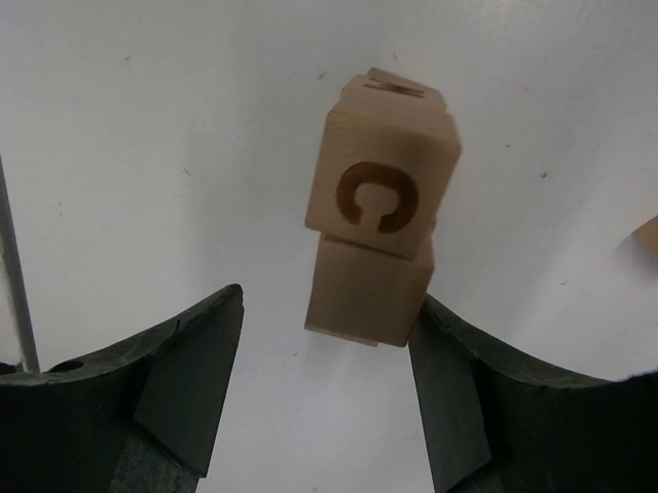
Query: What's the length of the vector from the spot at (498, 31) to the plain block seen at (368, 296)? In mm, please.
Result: ~126 millimeters
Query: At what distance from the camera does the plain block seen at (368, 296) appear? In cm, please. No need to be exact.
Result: ~11 centimeters
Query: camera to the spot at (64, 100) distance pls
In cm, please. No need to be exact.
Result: ~20 centimeters
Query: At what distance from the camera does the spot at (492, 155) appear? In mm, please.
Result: ~186 millimeters
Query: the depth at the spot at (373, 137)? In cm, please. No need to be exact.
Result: ~9 centimeters
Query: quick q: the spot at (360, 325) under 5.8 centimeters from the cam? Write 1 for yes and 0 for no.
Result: 0
